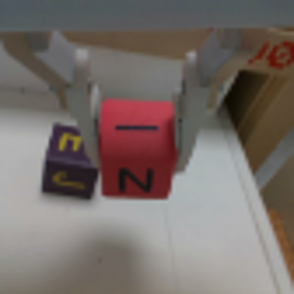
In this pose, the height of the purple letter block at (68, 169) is 35 mm.
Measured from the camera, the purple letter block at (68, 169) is 236 mm away.
